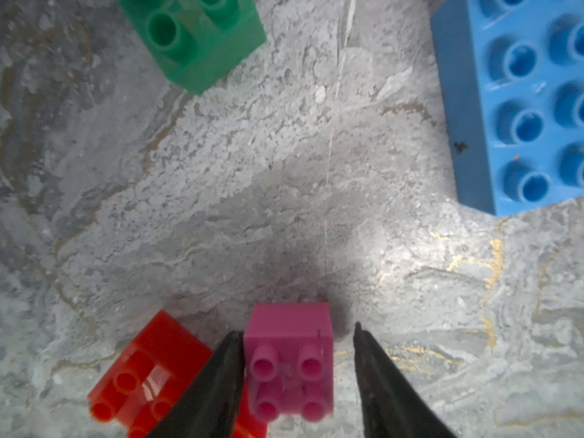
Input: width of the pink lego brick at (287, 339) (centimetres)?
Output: 3.0 centimetres
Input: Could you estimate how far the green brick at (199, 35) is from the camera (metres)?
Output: 0.068 metres
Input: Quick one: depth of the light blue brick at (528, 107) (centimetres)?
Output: 7.0 centimetres
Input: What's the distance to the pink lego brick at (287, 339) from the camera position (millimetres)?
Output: 83 millimetres
